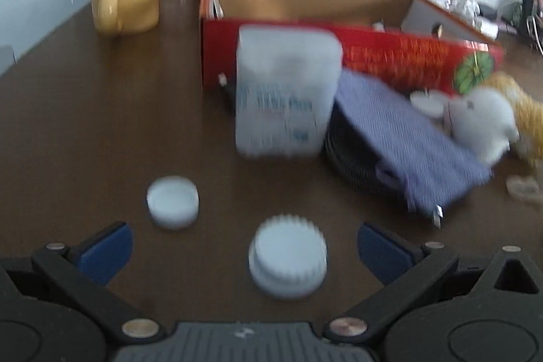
Not the pixel distance, the real one: how far is the smooth white cap at x=173, y=203 from the brown counter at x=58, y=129? A rough figure will do.
I get 0.14 meters.

Does the width of the smooth white cap at x=173, y=203 exceed 0.06 meters? True or false?
false

Depth-wise, which is further back, the ridged white cap at x=287, y=262 or the smooth white cap at x=173, y=203?
Looks like the smooth white cap.

